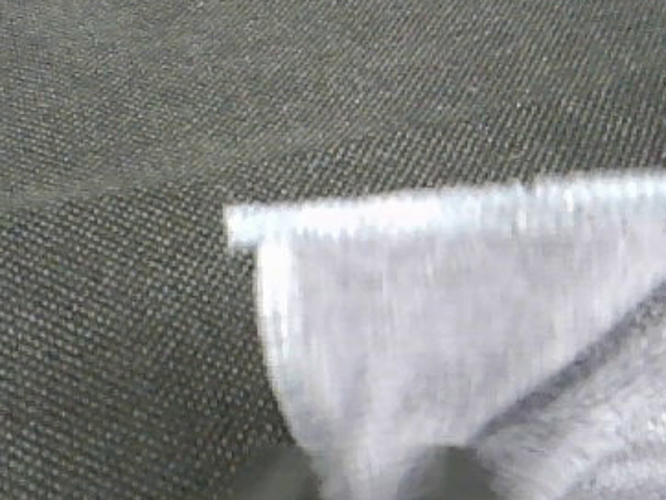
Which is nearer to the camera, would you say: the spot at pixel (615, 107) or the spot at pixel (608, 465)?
Looks like the spot at pixel (608, 465).
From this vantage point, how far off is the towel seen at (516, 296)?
The towel seen at (516, 296) sits about 0.140 meters away.
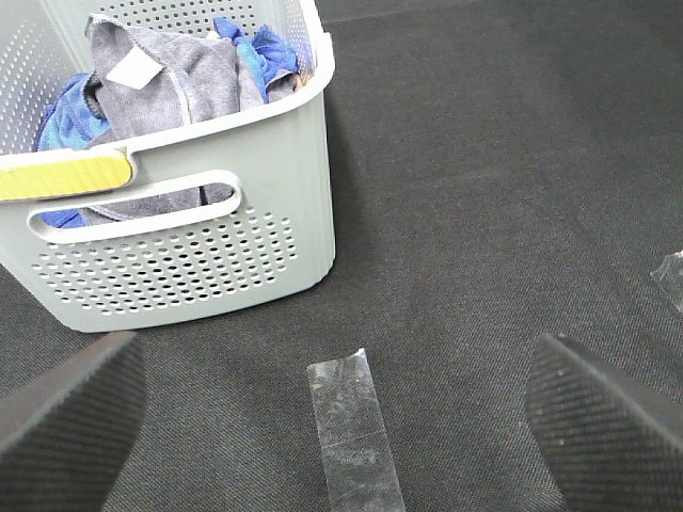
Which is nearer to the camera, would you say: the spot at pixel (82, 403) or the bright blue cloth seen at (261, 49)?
Looks like the spot at pixel (82, 403).
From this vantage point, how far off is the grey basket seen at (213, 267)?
The grey basket seen at (213, 267) sits about 0.366 meters away.
